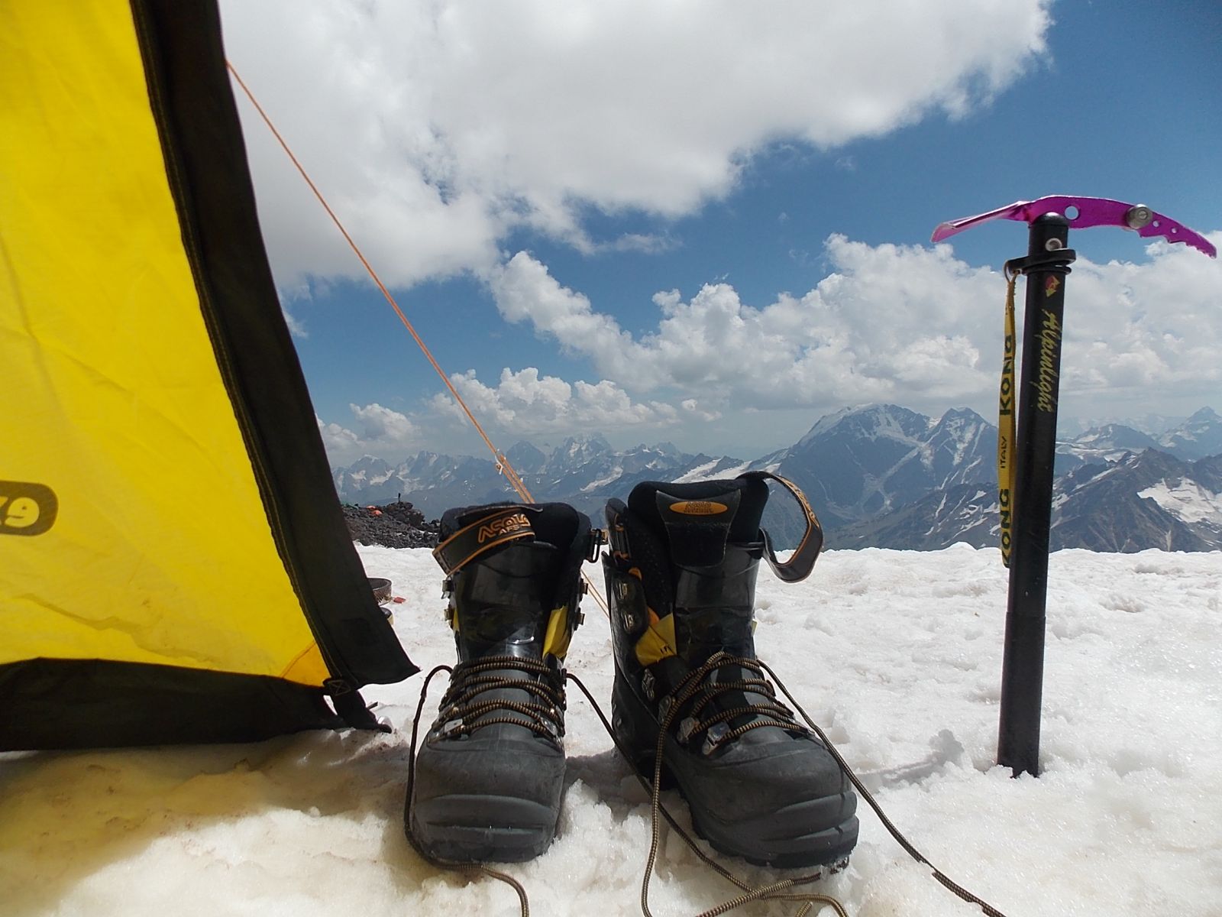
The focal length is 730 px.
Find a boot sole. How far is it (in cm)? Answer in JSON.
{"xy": [751, 833], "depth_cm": 53.6}
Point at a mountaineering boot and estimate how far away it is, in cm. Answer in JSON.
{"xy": [716, 674], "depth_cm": 65.4}
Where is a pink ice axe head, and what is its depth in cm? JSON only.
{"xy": [1087, 219], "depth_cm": 64.2}
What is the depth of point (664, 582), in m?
0.678
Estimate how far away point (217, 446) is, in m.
0.562
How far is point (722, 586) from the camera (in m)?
0.680
